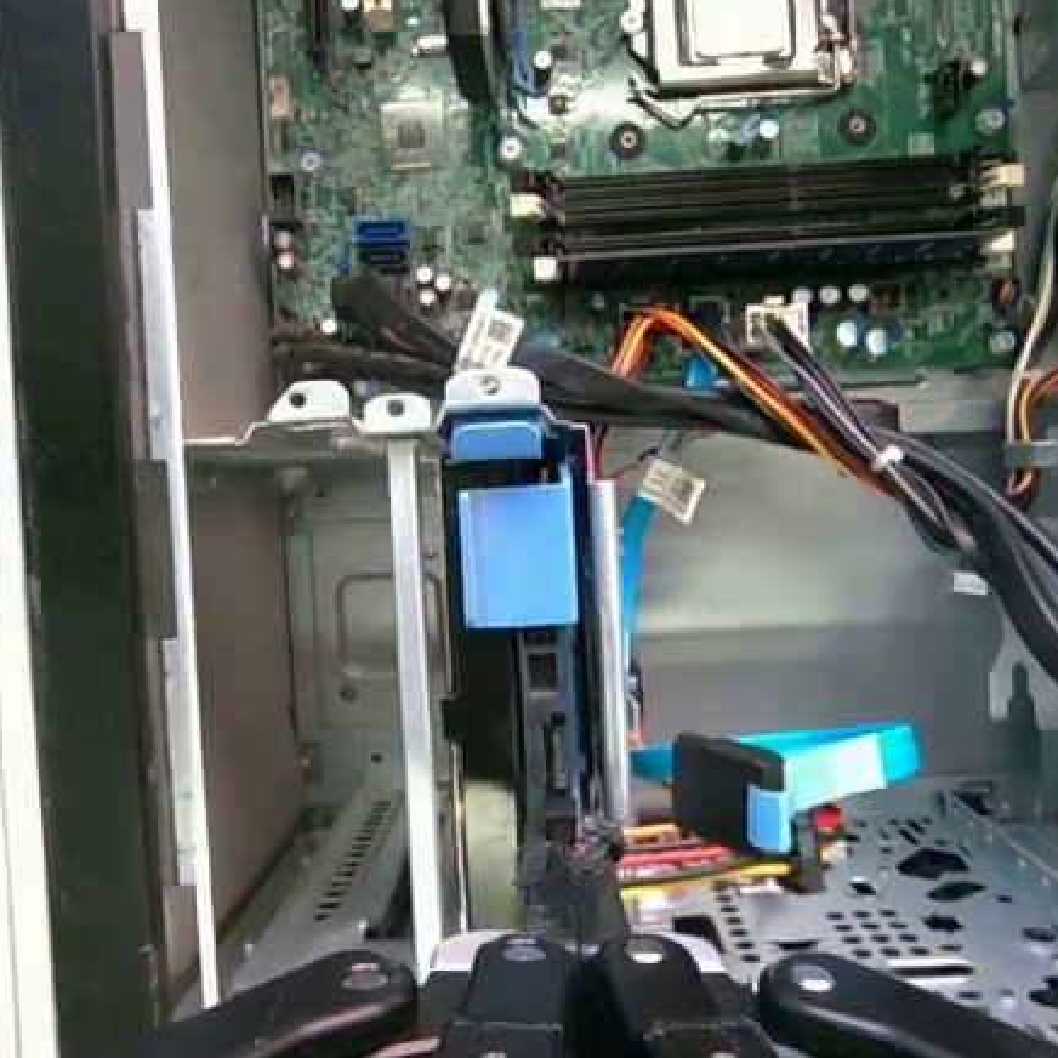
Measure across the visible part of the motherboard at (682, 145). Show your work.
Physical size ≈ 24.3 cm
Endpoints: (268, 145), (1010, 145)
Size in pixels = 1010 − 268 = 742 px
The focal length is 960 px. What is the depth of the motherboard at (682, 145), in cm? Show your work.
Distance = focal length × physical size ÷ size in pixels = 960 × 24.3 ÷ 742 = 31.4 cm
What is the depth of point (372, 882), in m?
0.25
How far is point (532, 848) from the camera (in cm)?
17.5
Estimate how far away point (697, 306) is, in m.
0.29
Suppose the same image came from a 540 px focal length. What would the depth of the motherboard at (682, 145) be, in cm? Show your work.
Distance = focal length × physical size ÷ size in pixels = 540 × 24.3 ÷ 742 = 17.7 cm
